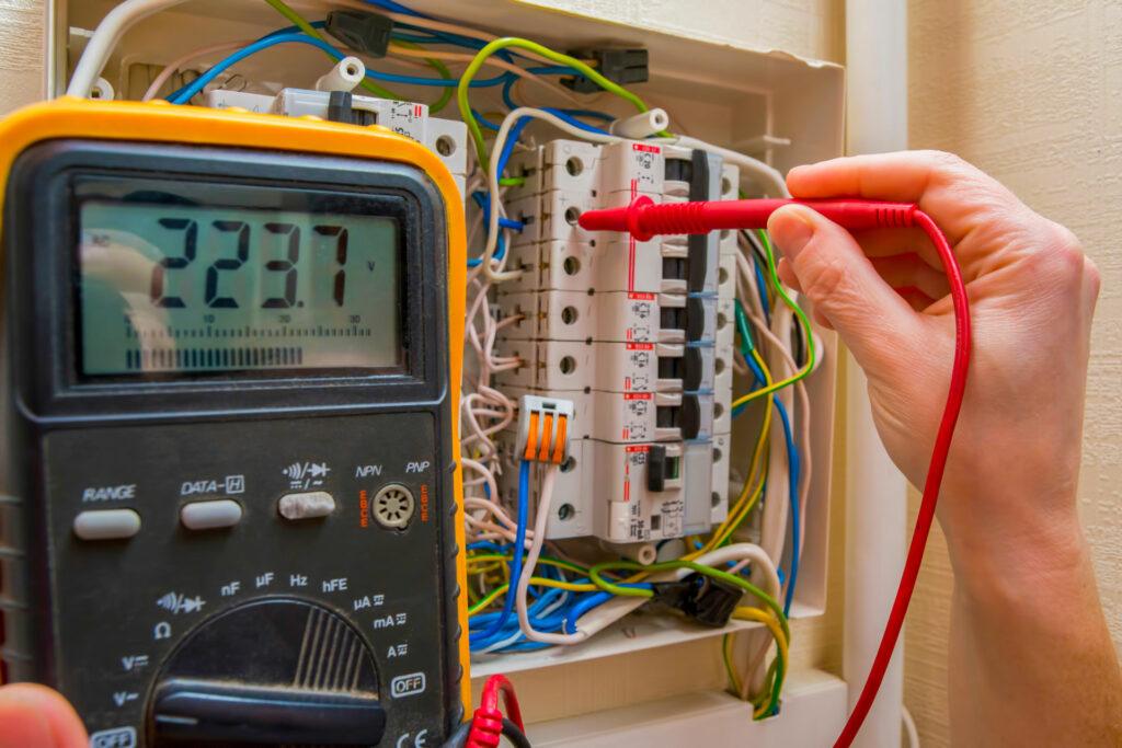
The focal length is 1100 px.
Check whether the red test lead at 737,216 lies at a greater depth than the spot at pixel 1108,7.
Options: Yes | No
No
Check whether the spot at pixel 677,173 lies at a greater depth than the spot at pixel 157,533.
Options: Yes | No
Yes
Check whether the spot at pixel 308,563 lies at a greater depth than the terminal block at 544,428.
Options: No | Yes
No
How far is the red test lead at 737,216 from the terminal block at 544,428?
Options: 5.5 cm | 9.3 cm | 1.9 cm | 3.3 cm
9.3 cm
